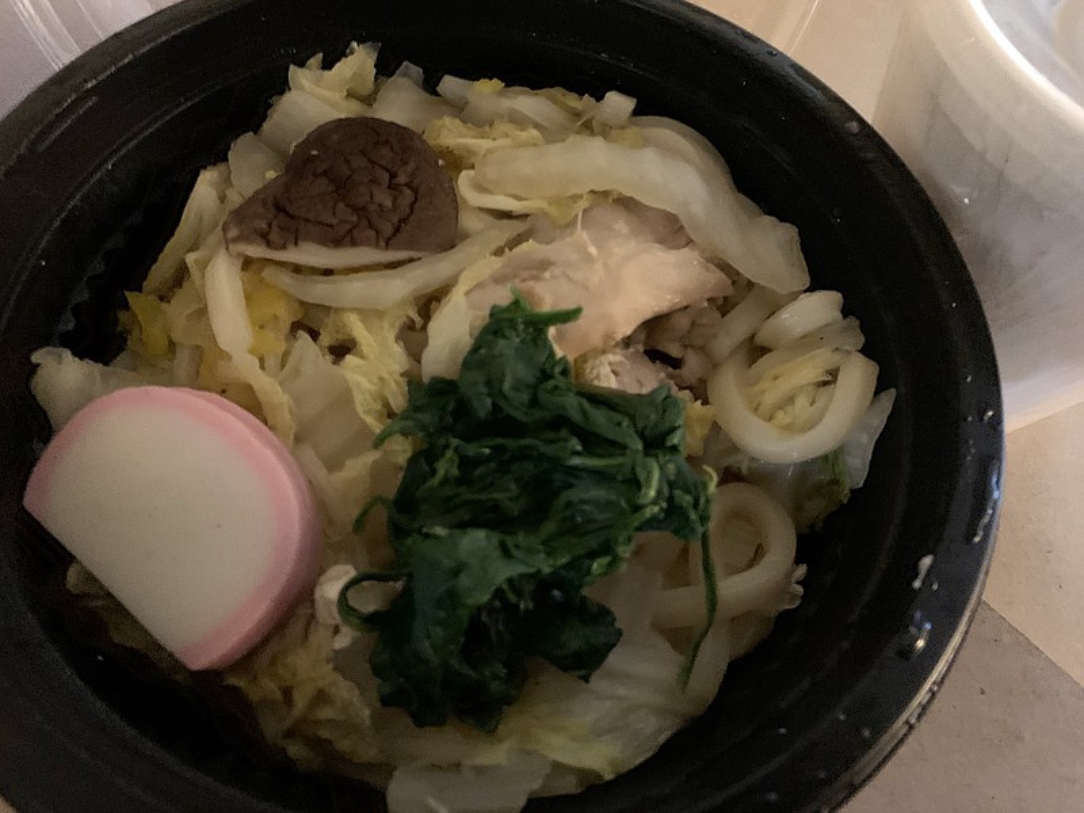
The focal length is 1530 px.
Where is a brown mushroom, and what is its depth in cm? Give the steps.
Pixel: (350, 199)
Opposite edges: (222, 226), (450, 180)
Size in pixels = sqrt((450 - 222)^2 + (226 - 180)^2) = 233 px
Physical size: about 4.7 cm
Distance from the camera = focal length * physical size / size in pixels = 1530 * 4.7 / 233 = 30.9 cm
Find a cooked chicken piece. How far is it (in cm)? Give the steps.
Pixel: (603, 278)
Opposite edges: (468, 294), (722, 273)
Size in pixels = sqrt((722 - 468)^2 + (294 - 273)^2) = 255 px
Physical size: about 5.3 cm
Distance from the camera = focal length * physical size / size in pixels = 1530 * 5.3 / 255 = 31.8 cm
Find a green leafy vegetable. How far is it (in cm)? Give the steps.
Pixel: (518, 523)
Opposite edges: (420, 722), (579, 312)
Size in pixels = sqrt((579 - 420)^2 + (722 - 312)^2) = 440 px
Physical size: about 8.2 cm
Distance from the camera = focal length * physical size / size in pixels = 1530 * 8.2 / 440 = 28.5 cm
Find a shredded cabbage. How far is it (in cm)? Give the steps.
Pixel: (656, 190)
Opposite edges: (485, 155), (800, 249)
Size in pixels = sqrt((800 - 485)^2 + (249 - 155)^2) = 329 px
Physical size: about 6.9 cm
Distance from the camera = focal length * physical size / size in pixels = 1530 * 6.9 / 329 = 32.1 cm
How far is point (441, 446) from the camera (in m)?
0.288
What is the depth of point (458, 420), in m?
0.291
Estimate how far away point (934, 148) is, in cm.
31.6
